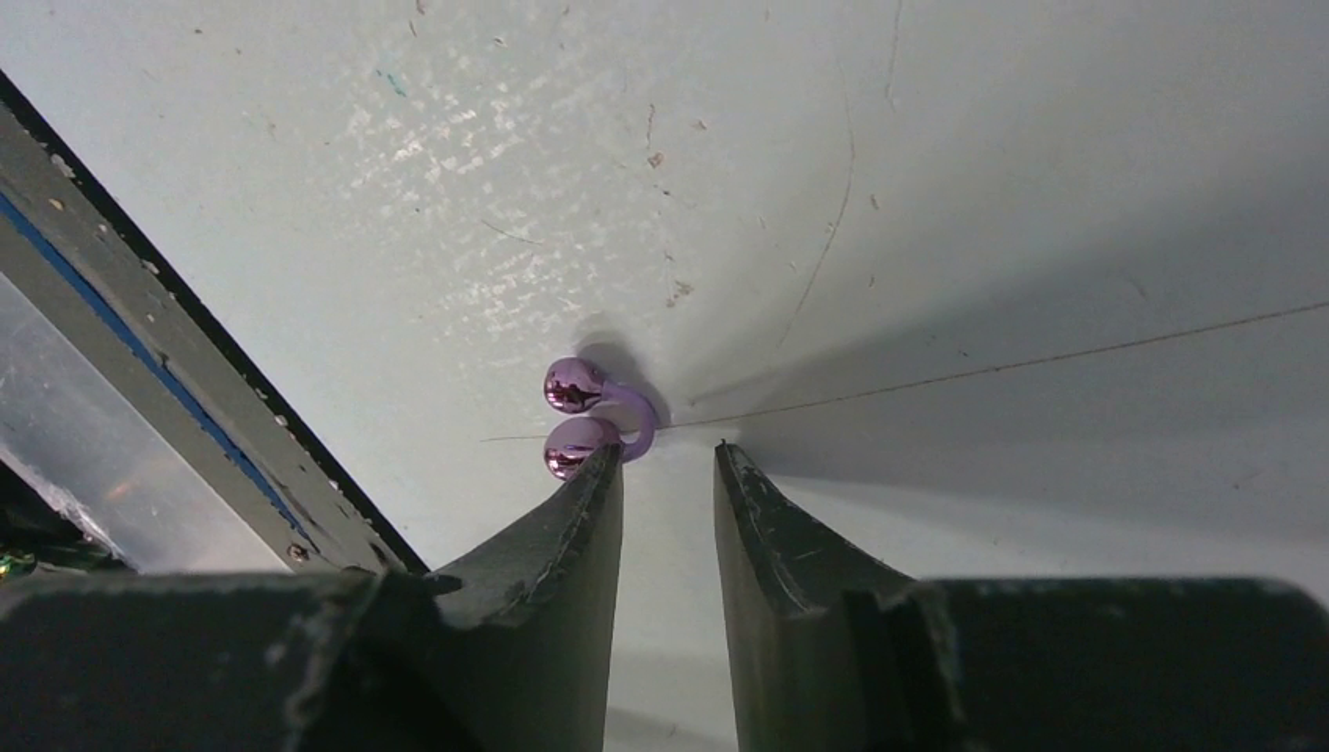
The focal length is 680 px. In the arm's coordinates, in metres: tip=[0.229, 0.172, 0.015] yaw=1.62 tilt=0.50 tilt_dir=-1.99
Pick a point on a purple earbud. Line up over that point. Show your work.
Purple earbud: at (579, 387)
Spot straight below the gripper: (680, 437)
Offset right in the image ≈ -0.023 m
Offset up in the image ≈ 0.010 m
Image right, in the arm's axes = (cos(yaw), sin(yaw)) = (cos(1.62), sin(1.62)) = (-0.049, 0.999)
Image up, in the arm's axes = (-sin(yaw), cos(yaw)) = (-0.999, -0.049)
Move = offset right · image right + offset up · image up = -0.023 · (-0.049, 0.999) + 0.010 · (-0.999, -0.049) = (-0.009, -0.023) m
Goal = tip + move = (0.229, 0.172) + (-0.009, -0.023) = (0.220, 0.149) m
Length of the move = √((-0.009)² + (-0.023)²) = 0.025 m
Lined up before the move (within 0.02 m)? 0.025 ≥ 0.02, so no
